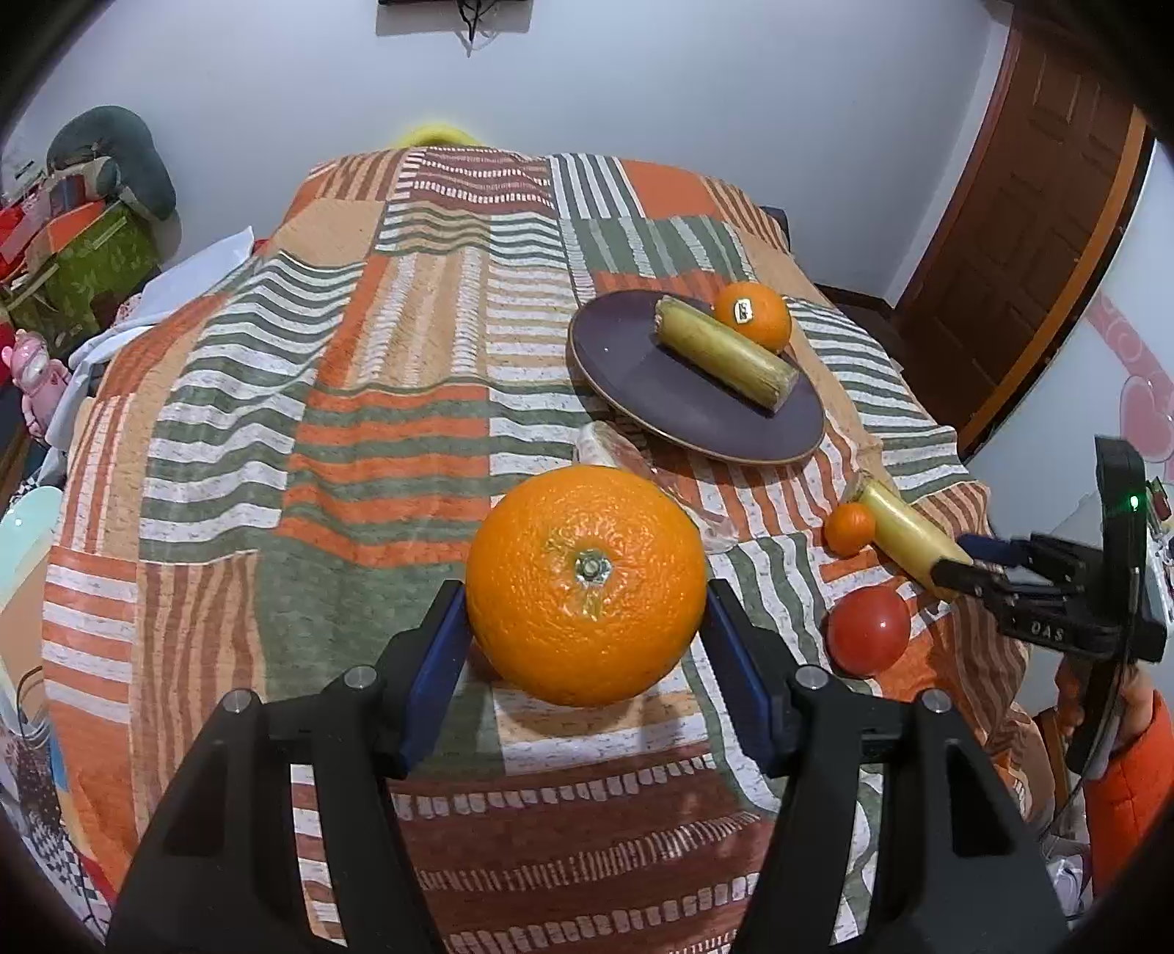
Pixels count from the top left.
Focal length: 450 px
If the orange near (585,574) marks the destination, how far should the tomato near (870,621) travel left/right, up/down and forward/back as the camera sees it? In cm, please.
left by 13.9; up by 5.0; back by 8.5
Is the orange near (585,574) under 3 cm wide?
No
